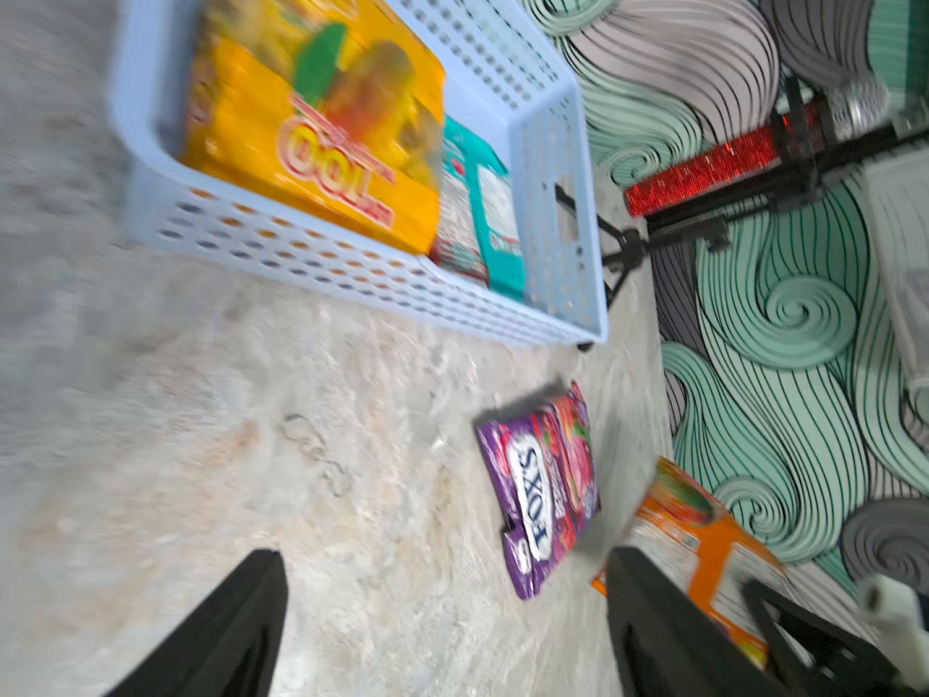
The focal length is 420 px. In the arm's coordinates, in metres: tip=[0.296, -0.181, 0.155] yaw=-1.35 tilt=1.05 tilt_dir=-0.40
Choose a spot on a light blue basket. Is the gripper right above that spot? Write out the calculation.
Light blue basket: pixel (511, 89)
Where the gripper would land: (217, 522)
Error right in the image ~ 0.200 m
Error up in the image ~ 0.359 m
Image right, in the arm's axes = (cos(yaw), sin(yaw)) = (cos(-1.35), sin(-1.35)) = (0.219, -0.976)
Image up, in the arm's axes = (-sin(yaw), cos(yaw)) = (0.976, 0.219)
Move = error right * image right + error up * image up = 0.200 * (0.219, -0.976) + 0.359 * (0.976, 0.219) = (0.394, -0.117) m
Goal = tip + move = (0.296, -0.181) + (0.394, -0.117) = (0.690, -0.298) m
Distance to move = sqrt(0.394**2 + (-0.117)**2) = 0.411 m
Lined up (within 0.02 m)? 0.411 >= 0.02, so no
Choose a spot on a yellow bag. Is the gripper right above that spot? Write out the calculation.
Yellow bag: pixel (318, 82)
Where the gripper would land: (217, 522)
Error right in the image ~ -0.004 m
Error up in the image ~ 0.196 m
Image right, in the arm's axes = (cos(yaw), sin(yaw)) = (cos(-1.35), sin(-1.35)) = (0.219, -0.976)
Image up, in the arm's axes = (-sin(yaw), cos(yaw)) = (0.976, 0.219)
Move = error right * image right + error up * image up = -0.004 * (0.219, -0.976) + 0.196 * (0.976, 0.219) = (0.190, 0.047) m
Goal = tip + move = (0.296, -0.181) + (0.190, 0.047) = (0.486, -0.134) m
Distance to move = sqrt(0.190**2 + 0.047**2) = 0.196 m
Lined up (within 0.02 m)? 0.196 >= 0.02, so no
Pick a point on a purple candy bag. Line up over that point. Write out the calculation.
Purple candy bag: pixel (536, 450)
Where the gripper would land: (217, 522)
Error right in the image ~ 0.236 m
Error up in the image ~ 0.038 m
Image right, in the arm's axes = (cos(yaw), sin(yaw)) = (cos(-1.35), sin(-1.35)) = (0.219, -0.976)
Image up, in the arm's axes = (-sin(yaw), cos(yaw)) = (0.976, 0.219)
Move = error right * image right + error up * image up = 0.236 * (0.219, -0.976) + 0.038 * (0.976, 0.219) = (0.089, -0.222) m
Goal = tip + move = (0.296, -0.181) + (0.089, -0.222) = (0.385, -0.403) m
Distance to move = sqrt(0.089**2 + (-0.222)**2) = 0.239 m
Lined up already (within 0.02 m)? 0.239 >= 0.02, so no
